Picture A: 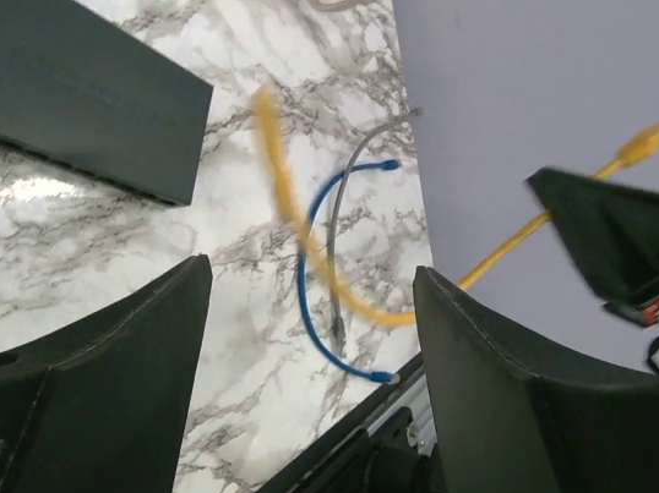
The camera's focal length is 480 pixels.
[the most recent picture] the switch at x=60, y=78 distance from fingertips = 22.6 centimeters
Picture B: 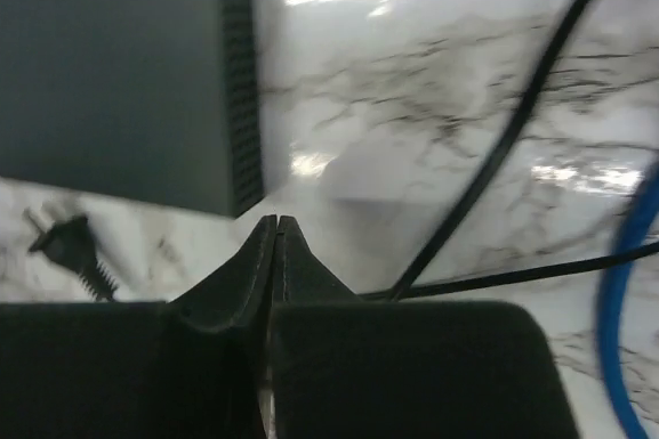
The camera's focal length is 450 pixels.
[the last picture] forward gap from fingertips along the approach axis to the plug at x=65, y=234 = 3.2 centimeters
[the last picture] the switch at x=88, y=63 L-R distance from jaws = Left: 6.9 centimeters
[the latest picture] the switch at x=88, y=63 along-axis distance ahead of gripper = 5.3 centimeters
